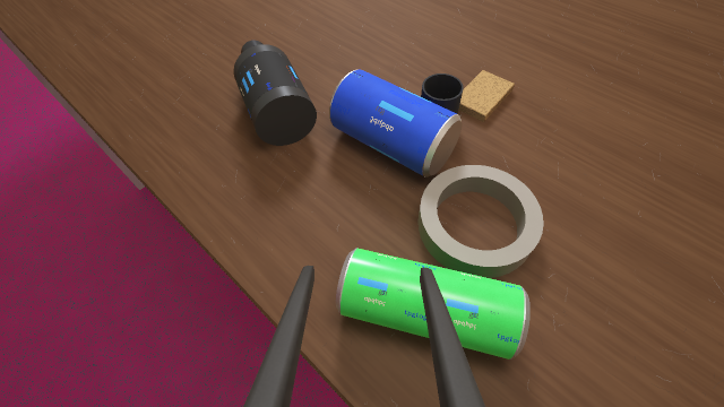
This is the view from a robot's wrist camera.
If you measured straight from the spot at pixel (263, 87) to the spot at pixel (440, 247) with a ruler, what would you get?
around 23.1cm
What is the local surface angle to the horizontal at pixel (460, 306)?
around 18 degrees
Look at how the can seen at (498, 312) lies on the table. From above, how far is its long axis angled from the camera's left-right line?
around 15 degrees
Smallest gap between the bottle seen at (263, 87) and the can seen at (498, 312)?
around 16.4cm
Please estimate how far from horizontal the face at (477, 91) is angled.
around 0 degrees
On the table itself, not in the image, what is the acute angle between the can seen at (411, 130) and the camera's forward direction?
around 49 degrees
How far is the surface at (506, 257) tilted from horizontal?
around 1 degree
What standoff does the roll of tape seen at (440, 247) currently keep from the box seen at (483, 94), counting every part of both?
around 8.2cm
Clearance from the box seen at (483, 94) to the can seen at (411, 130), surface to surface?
around 5.6cm
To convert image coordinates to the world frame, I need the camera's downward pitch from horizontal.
around 57 degrees
